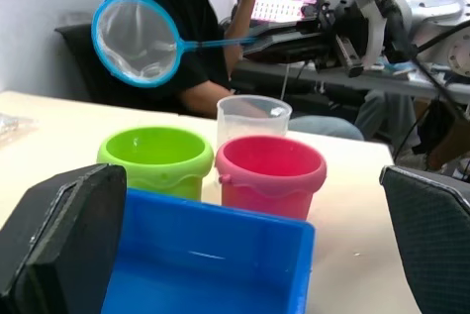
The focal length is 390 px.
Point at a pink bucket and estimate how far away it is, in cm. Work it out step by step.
Location: (258, 185)
Endpoints: (216, 164), (322, 184)
Size in pixels = √((322 - 216)² + (184 - 164)²) = 108 px
Physical size ≈ 10.3 cm
Depth = focal length · physical size / size in pixels = 390 · 10.3 / 108 = 37.2 cm
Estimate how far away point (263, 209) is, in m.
0.366
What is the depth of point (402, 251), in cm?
9.1
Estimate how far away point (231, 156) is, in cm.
40.2
